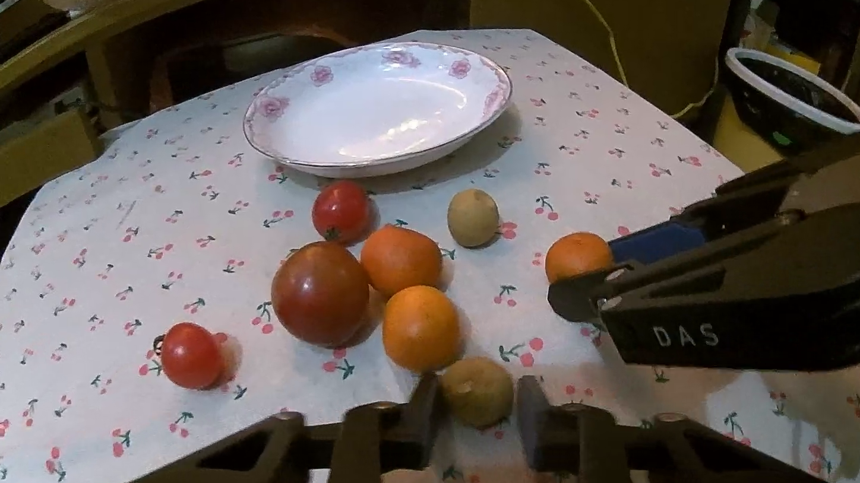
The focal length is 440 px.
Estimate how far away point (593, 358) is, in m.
0.181
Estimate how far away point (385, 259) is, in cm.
18.1
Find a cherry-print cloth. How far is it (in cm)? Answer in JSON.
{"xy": [179, 225], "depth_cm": 23.1}
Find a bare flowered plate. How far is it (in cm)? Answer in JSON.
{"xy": [387, 107], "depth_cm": 30.7}
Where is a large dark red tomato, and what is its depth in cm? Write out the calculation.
Pixel: (321, 286)
Edge pixels: (286, 259), (357, 330)
Apparent size = √((357 − 286)² + (330 − 259)²) = 100 px
Physical size ≈ 4.0 cm
Distance from the camera = focal length × physical size / apparent size = 440 × 4.0 / 100 = 17.6 cm
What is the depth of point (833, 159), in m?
0.119
